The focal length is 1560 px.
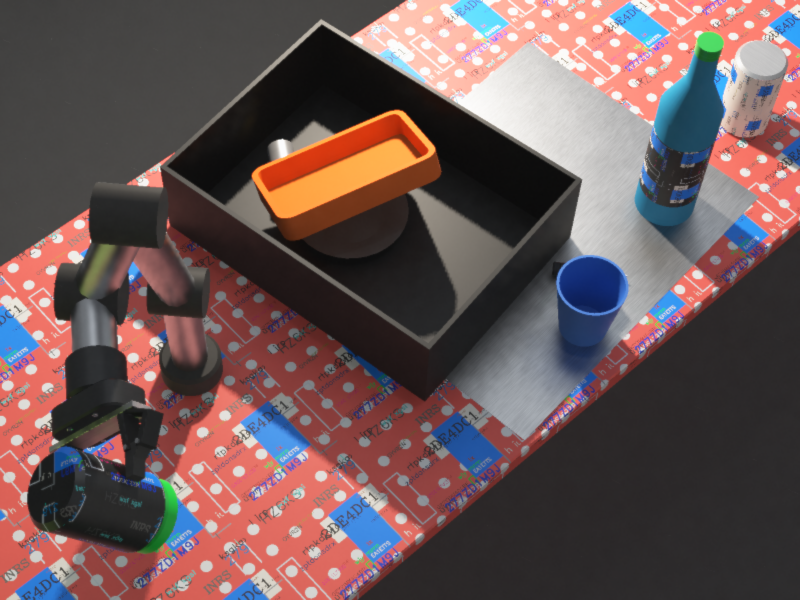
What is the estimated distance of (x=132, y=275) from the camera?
1.905 meters

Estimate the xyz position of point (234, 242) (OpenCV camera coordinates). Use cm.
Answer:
(-19.7, -6.8, 185.6)

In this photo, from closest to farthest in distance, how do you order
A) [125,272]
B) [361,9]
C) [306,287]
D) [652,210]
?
[125,272] < [306,287] < [652,210] < [361,9]

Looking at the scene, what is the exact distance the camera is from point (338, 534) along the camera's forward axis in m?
1.730

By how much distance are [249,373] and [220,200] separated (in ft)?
0.827

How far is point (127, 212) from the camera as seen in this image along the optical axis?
1.357 meters

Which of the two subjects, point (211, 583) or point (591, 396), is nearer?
point (211, 583)

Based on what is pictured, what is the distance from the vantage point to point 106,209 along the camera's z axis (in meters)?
1.357

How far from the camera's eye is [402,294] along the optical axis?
1896 millimetres

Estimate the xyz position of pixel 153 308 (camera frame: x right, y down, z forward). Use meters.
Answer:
(-0.264, 0.009, 1.672)

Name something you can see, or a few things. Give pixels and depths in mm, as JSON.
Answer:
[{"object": "jar", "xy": [100, 502], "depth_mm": 1318}, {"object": "bottle", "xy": [682, 139], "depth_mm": 1820}]

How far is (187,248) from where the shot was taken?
1928 millimetres

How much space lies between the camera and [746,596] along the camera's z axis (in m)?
2.412

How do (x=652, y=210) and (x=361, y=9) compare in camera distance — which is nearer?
(x=652, y=210)

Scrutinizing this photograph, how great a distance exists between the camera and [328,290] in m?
1.781

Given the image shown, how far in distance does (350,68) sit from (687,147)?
45.0 cm

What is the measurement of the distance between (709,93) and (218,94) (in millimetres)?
1337

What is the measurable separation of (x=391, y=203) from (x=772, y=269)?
40.55 inches
